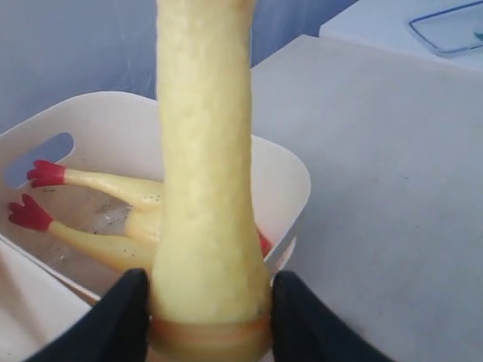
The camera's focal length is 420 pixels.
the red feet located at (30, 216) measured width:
2 centimeters
